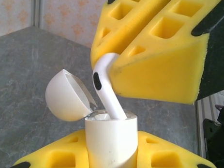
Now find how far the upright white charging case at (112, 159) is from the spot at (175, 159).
approx. 2.2 cm
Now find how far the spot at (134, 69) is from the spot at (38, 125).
approx. 38.2 cm
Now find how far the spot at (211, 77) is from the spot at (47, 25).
approx. 86.4 cm
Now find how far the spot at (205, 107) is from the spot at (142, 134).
approx. 59.9 cm
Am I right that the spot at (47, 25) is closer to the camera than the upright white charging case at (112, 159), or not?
no
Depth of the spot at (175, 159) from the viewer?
approx. 6.9 cm
